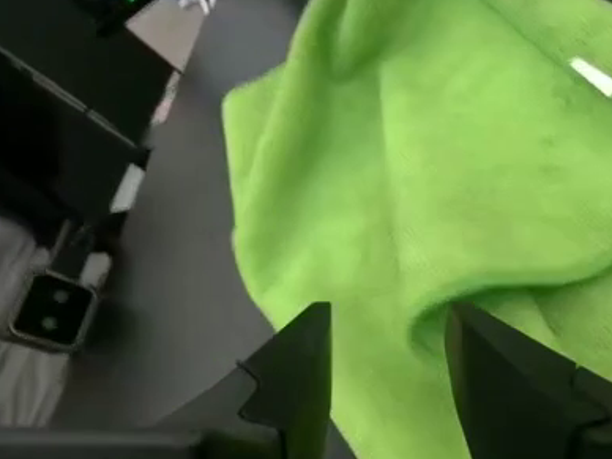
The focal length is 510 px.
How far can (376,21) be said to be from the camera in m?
0.24

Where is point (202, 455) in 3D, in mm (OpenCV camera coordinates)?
(-7, 16, 36)

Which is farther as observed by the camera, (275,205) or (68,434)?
(275,205)

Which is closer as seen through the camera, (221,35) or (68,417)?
(68,417)

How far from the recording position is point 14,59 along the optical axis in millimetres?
2323

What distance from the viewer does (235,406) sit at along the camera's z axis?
63 mm

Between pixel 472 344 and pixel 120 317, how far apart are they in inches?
11.33

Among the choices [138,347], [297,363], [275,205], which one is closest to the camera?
[297,363]

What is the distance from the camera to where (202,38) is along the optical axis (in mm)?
468

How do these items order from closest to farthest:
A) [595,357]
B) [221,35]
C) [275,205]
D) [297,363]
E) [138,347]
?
[297,363] → [595,357] → [275,205] → [138,347] → [221,35]

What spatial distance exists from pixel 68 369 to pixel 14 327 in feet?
0.15

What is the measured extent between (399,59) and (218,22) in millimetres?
269

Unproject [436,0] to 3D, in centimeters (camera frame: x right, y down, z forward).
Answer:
(6.1, -10.7, 23.6)

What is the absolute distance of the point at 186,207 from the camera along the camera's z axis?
0.34 m

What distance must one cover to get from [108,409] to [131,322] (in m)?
0.05

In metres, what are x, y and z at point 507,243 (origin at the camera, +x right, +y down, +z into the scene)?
(0.065, 0.005, 0.162)

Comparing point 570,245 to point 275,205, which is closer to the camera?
point 570,245

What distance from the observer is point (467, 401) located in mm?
90

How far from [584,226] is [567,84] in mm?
59

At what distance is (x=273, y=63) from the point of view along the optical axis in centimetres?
35.6

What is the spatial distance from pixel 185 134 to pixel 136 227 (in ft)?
0.26

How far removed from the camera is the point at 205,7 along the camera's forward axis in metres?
0.50

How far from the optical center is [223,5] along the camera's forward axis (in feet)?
1.56
